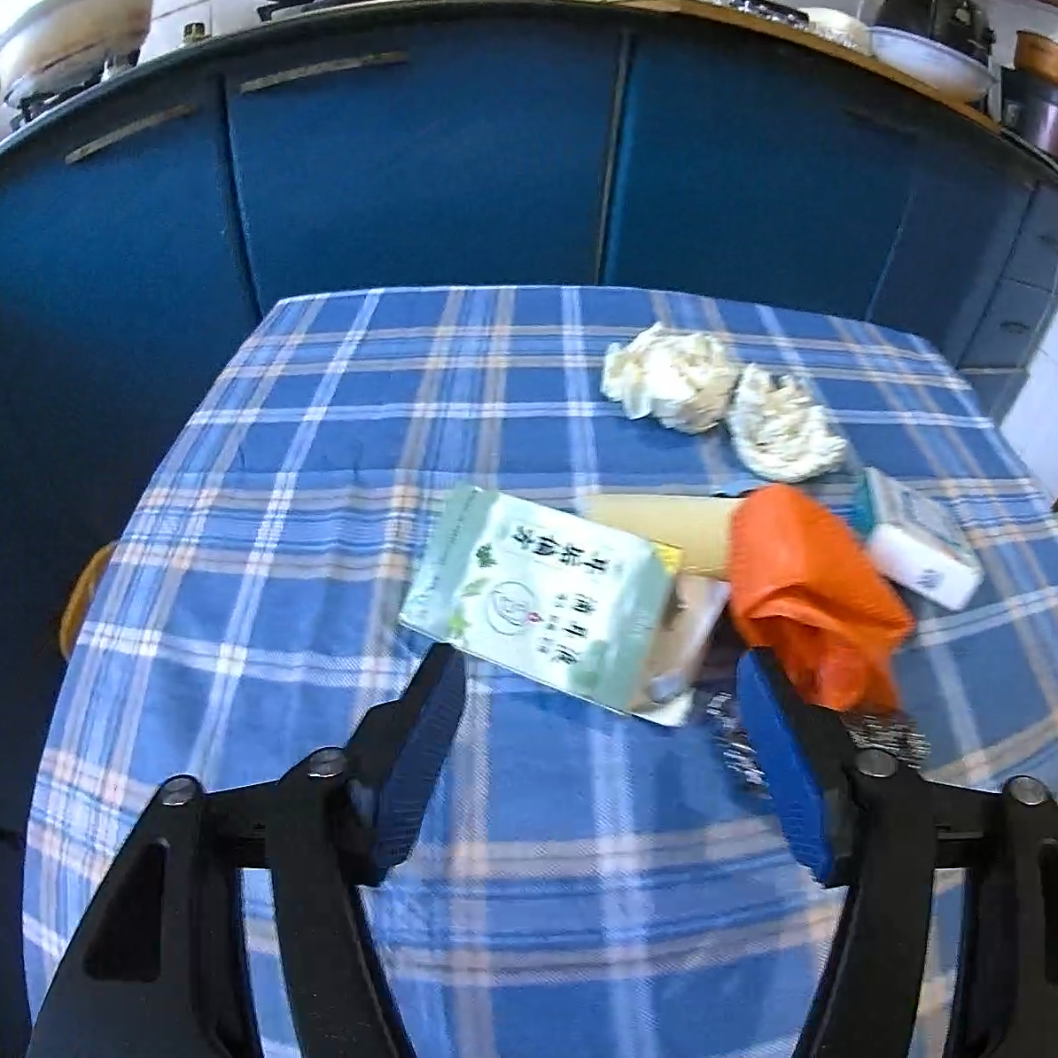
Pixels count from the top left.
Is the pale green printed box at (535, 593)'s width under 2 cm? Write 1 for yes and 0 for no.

0

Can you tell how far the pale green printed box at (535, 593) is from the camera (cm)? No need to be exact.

18 cm

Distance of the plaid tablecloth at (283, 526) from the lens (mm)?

225 mm

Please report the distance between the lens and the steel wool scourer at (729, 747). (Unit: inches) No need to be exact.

7 in

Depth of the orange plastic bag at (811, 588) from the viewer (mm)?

154 mm

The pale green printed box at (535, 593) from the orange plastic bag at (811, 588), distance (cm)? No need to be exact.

9 cm

